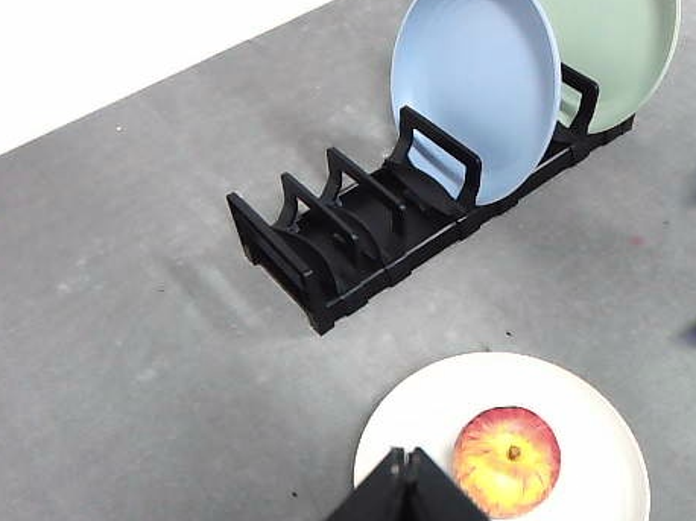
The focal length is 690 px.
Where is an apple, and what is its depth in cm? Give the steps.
Position in the image: (505, 451)
Edges: (469, 421), (546, 498)
Size in pixels = sqrt((546 - 469)^2 + (498 - 421)^2) = 109 px
Actual size ≈ 7.2 cm
Depth = focal length * actual size / size in pixels = 690 * 7.2 / 109 = 45.6 cm
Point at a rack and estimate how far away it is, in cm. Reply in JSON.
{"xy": [397, 237], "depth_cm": 62.1}
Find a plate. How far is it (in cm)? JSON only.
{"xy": [474, 59], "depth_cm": 62.2}
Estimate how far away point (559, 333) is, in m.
0.578
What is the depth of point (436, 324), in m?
0.589
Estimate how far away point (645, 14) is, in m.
0.625
